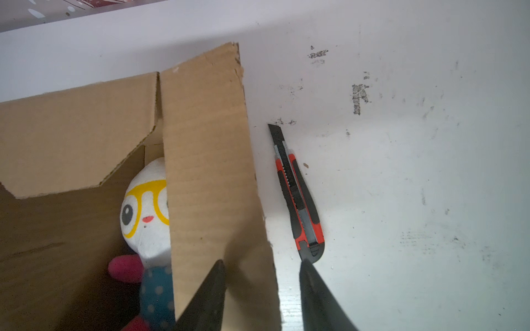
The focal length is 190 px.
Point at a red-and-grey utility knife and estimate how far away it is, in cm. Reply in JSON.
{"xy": [306, 228], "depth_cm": 25.4}
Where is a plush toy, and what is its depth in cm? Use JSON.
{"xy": [146, 268], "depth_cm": 17.8}
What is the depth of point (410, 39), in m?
0.29
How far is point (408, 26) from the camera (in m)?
0.29
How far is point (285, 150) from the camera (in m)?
0.28
